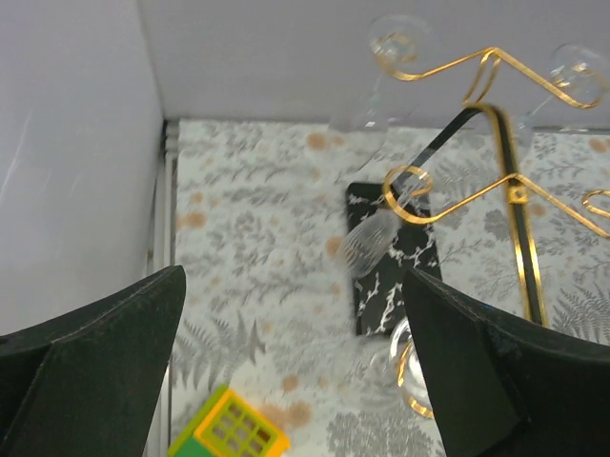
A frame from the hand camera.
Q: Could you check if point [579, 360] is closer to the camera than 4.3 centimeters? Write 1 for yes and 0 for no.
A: 0
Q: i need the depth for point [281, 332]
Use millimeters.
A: 522
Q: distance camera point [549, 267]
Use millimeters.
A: 640
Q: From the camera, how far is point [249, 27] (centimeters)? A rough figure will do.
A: 50
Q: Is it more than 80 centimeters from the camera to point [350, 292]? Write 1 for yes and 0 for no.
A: 0
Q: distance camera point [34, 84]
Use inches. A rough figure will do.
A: 9
